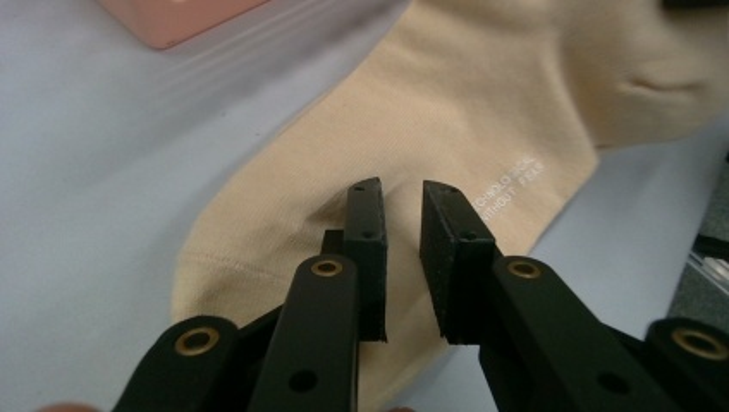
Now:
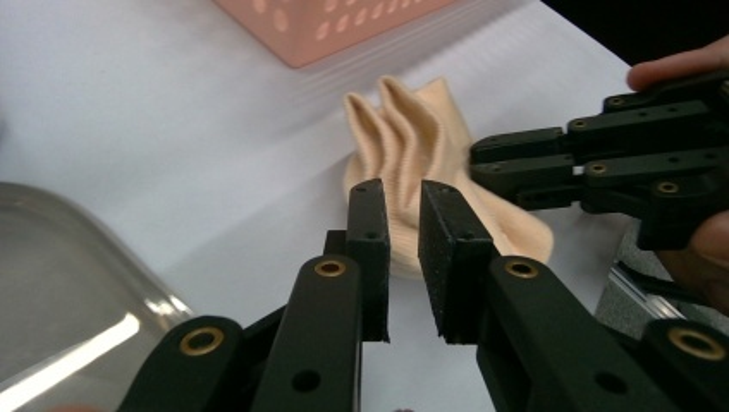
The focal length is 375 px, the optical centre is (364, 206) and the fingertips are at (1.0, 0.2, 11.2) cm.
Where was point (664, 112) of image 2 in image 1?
out of view
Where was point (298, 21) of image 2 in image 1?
out of view
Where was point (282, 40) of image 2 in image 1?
[124, 7]
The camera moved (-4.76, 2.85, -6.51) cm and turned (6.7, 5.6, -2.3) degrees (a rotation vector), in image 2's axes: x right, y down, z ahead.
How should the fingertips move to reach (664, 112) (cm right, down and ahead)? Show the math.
In image 1: out of view, so can't triangulate
Depth by eye ~ 15.4 cm
Right of the camera ~ 12.5 cm
Down from the camera ~ -3.9 cm
From the fingertips = (right, down, depth) - fingertips = (12.5, -3.9, 15.4) - (1.0, 0.2, 11.2) = (11.5, -4.1, 4.2) cm
Between the fingers? no
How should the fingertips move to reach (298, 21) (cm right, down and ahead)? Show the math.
In image 1: out of view, so can't triangulate
Depth by eye ~ 17.3 cm
Right of the camera = (x - centre x) * depth / focal length = (298 - 364) * 17.3 / 375 = -3.0 cm
Down from the camera = (y - centre y) * depth / focal length = (21 - 206) * 17.3 / 375 = -8.5 cm
From the fingertips = (right, down, depth) - fingertips = (-3.0, -8.5, 17.3) - (1.0, 0.2, 11.2) = (-4.0, -8.7, 6.1) cm
Between the fingers? no
